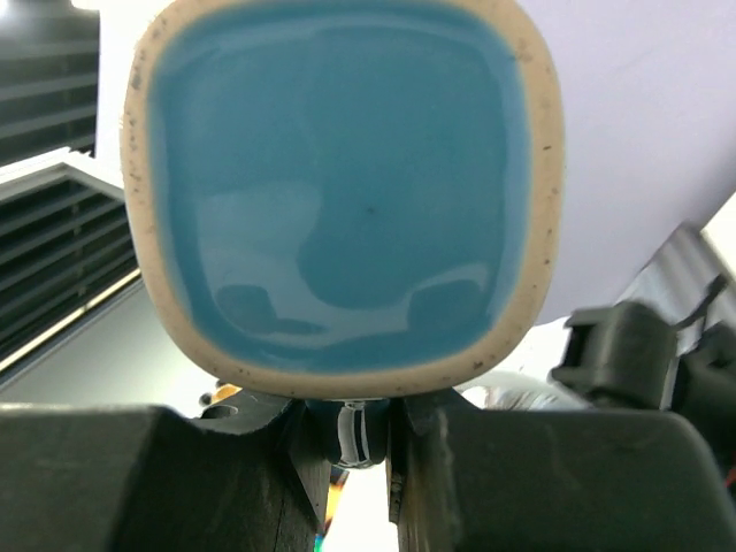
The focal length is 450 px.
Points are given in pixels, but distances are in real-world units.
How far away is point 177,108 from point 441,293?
53mm

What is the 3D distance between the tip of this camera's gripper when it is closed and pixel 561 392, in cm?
27.6

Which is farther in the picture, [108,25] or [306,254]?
[108,25]

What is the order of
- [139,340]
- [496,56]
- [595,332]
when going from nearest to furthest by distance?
[496,56], [595,332], [139,340]

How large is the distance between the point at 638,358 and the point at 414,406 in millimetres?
299

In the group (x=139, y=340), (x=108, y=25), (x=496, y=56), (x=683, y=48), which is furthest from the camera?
(x=139, y=340)

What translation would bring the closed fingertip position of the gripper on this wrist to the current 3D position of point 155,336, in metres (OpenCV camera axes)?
(-1.430, 0.388, 2.767)

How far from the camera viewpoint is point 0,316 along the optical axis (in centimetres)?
227.4

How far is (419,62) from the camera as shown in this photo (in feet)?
0.23

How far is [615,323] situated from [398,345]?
0.30m

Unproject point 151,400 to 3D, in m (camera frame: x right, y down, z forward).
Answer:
(-1.299, 0.731, 2.581)

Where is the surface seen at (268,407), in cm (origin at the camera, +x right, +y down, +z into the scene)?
(-1.9, 2.3, 7.7)

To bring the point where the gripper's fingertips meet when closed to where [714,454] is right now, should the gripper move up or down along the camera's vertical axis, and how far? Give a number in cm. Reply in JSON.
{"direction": "down", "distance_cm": 11.8}

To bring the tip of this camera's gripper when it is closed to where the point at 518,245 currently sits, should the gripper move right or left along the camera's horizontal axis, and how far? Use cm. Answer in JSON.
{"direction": "right", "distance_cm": 2.9}

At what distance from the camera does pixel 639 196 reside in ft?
1.85

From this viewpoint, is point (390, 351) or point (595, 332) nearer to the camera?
point (390, 351)

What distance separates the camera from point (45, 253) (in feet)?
7.87

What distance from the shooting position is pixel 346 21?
6.9cm

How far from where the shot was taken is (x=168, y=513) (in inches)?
1.34

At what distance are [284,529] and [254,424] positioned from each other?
0.064ft

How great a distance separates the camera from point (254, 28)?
0.07 m

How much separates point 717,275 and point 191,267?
1.791ft

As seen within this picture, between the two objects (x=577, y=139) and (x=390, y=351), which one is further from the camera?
(x=577, y=139)

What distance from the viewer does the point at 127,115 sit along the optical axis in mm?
73

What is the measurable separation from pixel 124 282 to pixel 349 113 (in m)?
3.57

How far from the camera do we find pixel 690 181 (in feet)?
1.77

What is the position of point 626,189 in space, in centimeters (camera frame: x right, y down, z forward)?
(31.4, -10.6, 56.6)
